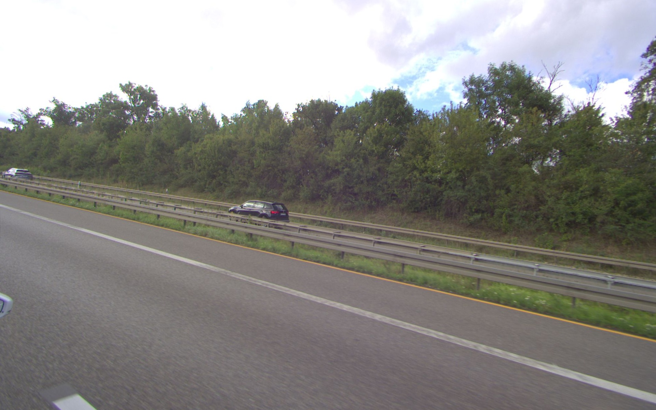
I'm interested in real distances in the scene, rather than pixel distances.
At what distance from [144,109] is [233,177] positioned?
133 ft

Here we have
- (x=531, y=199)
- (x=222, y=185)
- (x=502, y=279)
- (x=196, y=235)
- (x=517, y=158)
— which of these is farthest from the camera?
(x=222, y=185)

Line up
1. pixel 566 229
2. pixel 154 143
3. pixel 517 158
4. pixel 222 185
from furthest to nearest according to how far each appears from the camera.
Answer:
pixel 154 143 → pixel 222 185 → pixel 517 158 → pixel 566 229

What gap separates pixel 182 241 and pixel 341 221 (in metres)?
16.1

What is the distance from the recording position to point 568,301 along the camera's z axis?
827 cm

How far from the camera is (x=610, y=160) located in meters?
22.0

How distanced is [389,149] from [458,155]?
736cm

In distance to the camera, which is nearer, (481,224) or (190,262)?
(190,262)

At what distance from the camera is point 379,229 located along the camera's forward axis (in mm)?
24937

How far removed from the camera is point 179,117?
48.5 metres

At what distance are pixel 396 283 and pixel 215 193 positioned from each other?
105ft

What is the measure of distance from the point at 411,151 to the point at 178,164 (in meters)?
30.7

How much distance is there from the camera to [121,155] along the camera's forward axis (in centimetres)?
4823

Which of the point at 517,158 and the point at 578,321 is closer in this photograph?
the point at 578,321

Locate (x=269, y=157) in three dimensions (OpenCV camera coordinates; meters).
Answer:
(-6.18, -5.66, 34.82)

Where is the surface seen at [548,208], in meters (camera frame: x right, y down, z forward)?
(13.56, -0.34, 20.88)

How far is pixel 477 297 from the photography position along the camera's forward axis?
8089 millimetres

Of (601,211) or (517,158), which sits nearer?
(601,211)

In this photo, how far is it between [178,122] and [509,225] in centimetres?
4329

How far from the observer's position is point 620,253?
19140 mm

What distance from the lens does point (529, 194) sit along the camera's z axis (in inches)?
910

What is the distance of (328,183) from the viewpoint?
30.7m

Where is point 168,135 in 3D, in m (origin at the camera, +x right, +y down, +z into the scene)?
(-22.19, -10.51, 46.63)
